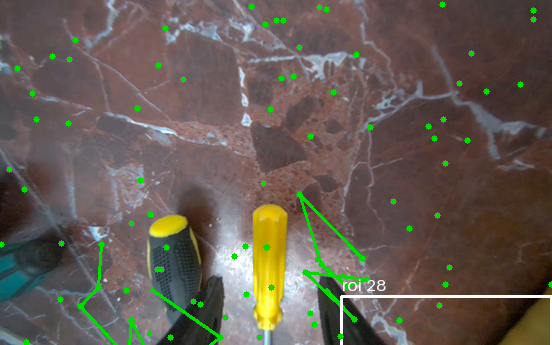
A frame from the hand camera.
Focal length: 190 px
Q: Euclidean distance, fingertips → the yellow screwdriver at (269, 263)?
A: 9 mm
